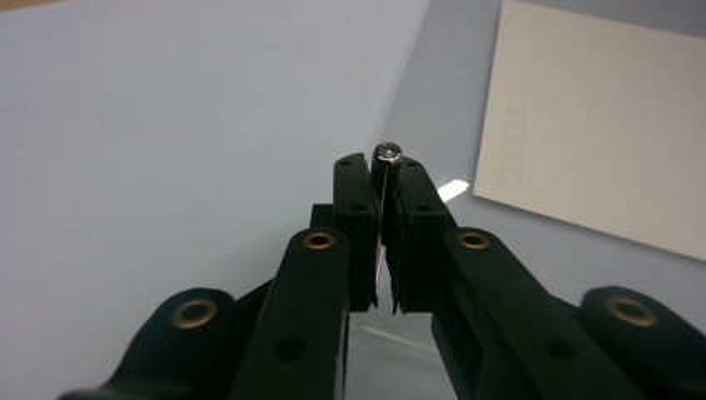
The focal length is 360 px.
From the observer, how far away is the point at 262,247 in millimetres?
137

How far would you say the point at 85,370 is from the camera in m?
0.109

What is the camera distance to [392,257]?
0.306 ft

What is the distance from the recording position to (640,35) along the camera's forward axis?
243mm

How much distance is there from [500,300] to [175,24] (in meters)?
0.248

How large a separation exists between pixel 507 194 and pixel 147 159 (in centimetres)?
15.9

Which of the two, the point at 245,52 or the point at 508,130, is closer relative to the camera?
the point at 508,130

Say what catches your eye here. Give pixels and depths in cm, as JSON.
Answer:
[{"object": "upright screw", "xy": [387, 152], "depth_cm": 9.4}]

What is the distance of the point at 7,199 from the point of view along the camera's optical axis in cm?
14.4

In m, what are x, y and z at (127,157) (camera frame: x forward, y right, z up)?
(0.160, -0.101, 0.019)

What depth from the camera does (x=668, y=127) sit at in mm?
189

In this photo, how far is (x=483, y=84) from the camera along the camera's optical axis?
20.3cm

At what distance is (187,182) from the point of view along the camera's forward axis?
153 millimetres

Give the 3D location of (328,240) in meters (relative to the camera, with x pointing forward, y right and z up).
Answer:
(0.076, -0.005, -0.008)

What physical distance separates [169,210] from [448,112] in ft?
0.459

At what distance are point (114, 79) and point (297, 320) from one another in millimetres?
198

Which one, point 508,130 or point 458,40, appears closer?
point 508,130
